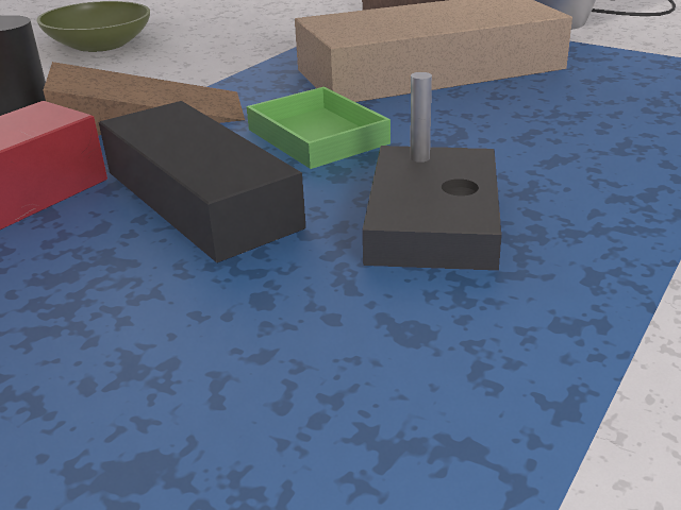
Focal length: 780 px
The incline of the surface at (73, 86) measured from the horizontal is 15 degrees.
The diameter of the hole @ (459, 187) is 0.019 m.
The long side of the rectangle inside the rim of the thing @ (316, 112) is 0.069 m.
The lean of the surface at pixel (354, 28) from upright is 90 degrees.
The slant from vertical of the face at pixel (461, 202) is 90 degrees.
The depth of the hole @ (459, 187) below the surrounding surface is 0.004 m.
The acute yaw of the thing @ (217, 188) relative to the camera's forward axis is 35 degrees.
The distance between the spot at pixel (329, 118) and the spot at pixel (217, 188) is 0.166 m.
